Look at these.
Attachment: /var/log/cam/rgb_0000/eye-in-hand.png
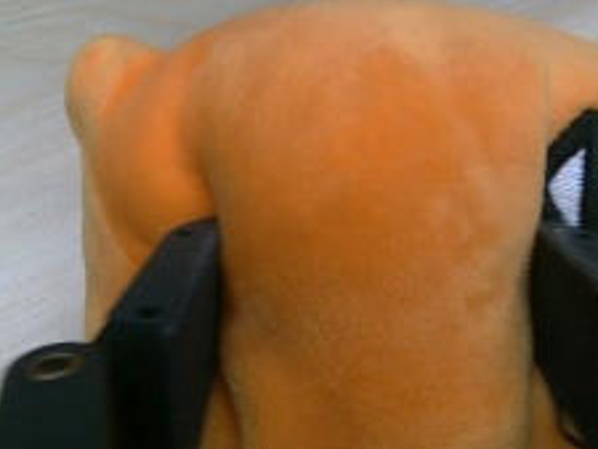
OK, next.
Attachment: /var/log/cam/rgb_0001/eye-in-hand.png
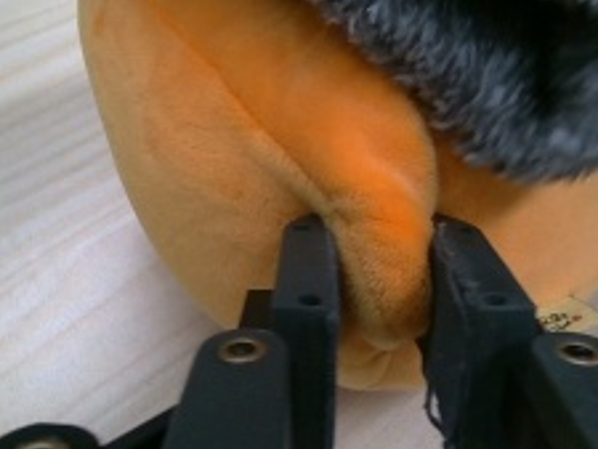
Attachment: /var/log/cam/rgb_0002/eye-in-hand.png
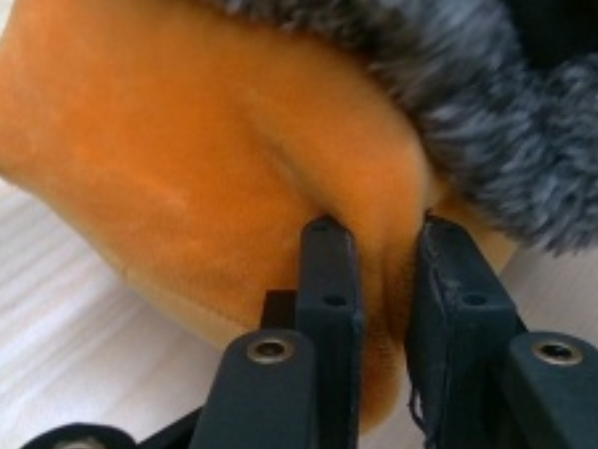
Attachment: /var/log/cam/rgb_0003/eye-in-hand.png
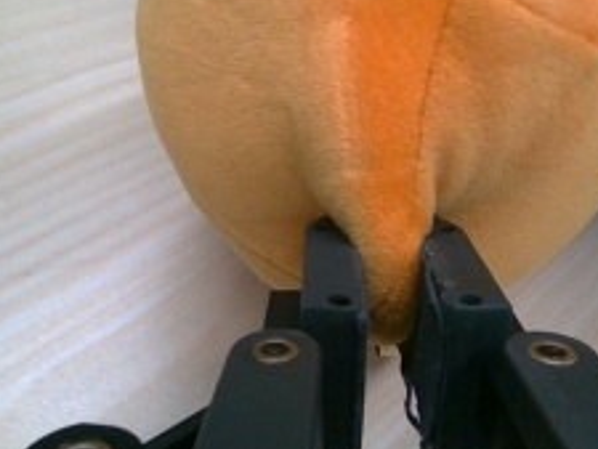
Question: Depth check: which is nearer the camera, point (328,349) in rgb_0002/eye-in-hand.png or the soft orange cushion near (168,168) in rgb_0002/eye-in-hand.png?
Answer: Point (328,349) in rgb_0002/eye-in-hand.png is in front.

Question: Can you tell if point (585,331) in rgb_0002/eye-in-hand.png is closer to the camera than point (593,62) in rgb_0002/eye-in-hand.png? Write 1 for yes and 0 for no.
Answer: 0

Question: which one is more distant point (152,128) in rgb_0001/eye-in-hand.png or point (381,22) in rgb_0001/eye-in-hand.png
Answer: Point (152,128) in rgb_0001/eye-in-hand.png, I'd say.

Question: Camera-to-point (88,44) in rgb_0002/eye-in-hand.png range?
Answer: About 9.6 cm from the camera.

